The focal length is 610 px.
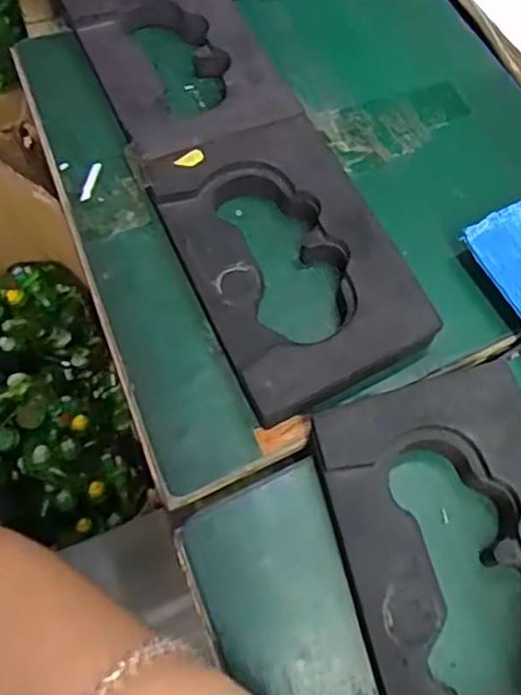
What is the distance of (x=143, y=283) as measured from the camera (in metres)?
0.43

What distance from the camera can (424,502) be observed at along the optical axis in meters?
0.37

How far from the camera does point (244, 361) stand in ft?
1.23

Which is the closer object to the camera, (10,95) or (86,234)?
(86,234)

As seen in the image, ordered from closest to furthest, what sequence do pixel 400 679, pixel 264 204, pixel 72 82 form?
pixel 400 679, pixel 264 204, pixel 72 82

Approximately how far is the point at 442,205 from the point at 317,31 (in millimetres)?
220

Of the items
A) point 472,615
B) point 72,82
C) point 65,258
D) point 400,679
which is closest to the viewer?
point 400,679

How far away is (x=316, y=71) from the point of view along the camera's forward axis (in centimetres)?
50.9

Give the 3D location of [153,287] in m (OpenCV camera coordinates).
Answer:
(-0.069, -0.044, 0.426)

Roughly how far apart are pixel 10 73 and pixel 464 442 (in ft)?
3.55

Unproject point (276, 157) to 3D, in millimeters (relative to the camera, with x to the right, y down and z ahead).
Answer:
(12, -140, 432)

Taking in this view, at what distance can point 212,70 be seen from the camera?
1.617 ft

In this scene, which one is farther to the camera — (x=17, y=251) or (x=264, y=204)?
(x=17, y=251)

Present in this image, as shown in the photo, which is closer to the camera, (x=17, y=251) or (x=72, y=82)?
(x=72, y=82)

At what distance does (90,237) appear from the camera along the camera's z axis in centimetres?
44.7

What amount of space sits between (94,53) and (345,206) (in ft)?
0.82

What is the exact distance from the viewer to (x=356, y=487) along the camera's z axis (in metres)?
0.35

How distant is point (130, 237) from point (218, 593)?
235 millimetres

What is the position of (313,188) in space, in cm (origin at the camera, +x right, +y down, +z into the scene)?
(3.7, -11.3, 41.4)

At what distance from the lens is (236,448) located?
1.279ft

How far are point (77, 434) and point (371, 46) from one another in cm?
74.5

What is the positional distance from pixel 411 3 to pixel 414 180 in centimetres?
21.4

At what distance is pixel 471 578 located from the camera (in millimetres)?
356
